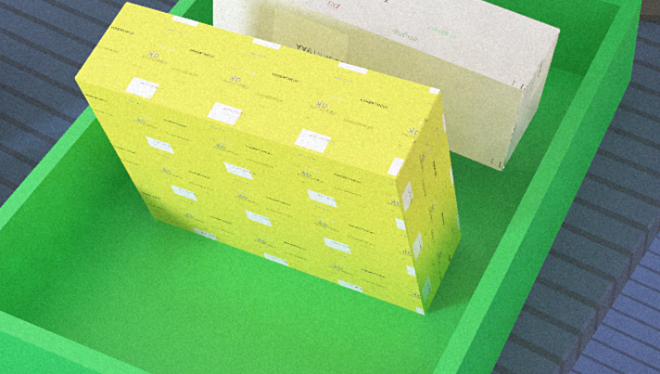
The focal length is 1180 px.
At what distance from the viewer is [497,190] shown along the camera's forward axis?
794 mm

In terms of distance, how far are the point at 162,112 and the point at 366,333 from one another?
0.618ft

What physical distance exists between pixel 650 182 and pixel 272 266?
258 millimetres

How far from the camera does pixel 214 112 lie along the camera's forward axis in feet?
2.105

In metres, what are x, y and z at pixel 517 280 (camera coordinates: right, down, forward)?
(0.110, 0.055, 0.696)

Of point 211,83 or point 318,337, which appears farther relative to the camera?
point 318,337

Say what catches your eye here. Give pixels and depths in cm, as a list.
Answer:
- box [399, 37]: 71.1 cm

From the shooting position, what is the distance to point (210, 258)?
30.55 inches

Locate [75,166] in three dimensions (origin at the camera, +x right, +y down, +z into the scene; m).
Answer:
(-0.165, -0.013, 0.765)

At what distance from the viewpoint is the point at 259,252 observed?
769mm

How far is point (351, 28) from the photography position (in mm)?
717

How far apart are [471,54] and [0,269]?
31.5cm

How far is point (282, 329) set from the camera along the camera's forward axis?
0.734m

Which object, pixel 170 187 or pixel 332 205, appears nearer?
pixel 332 205

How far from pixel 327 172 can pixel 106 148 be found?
22.3 centimetres

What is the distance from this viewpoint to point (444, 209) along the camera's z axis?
0.700 meters

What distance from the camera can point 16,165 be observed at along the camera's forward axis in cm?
85.2
